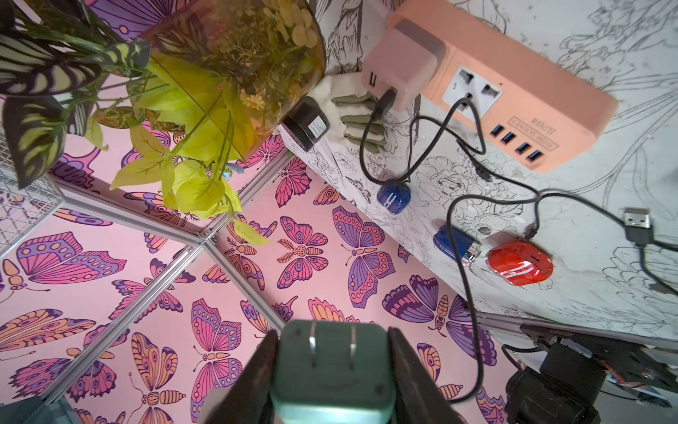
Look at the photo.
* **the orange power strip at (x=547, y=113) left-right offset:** 135 mm to the right
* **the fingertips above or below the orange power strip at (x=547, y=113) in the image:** below
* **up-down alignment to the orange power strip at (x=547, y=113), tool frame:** 70 mm up
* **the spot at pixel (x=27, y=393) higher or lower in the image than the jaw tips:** lower
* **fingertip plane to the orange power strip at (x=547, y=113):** 99 mm
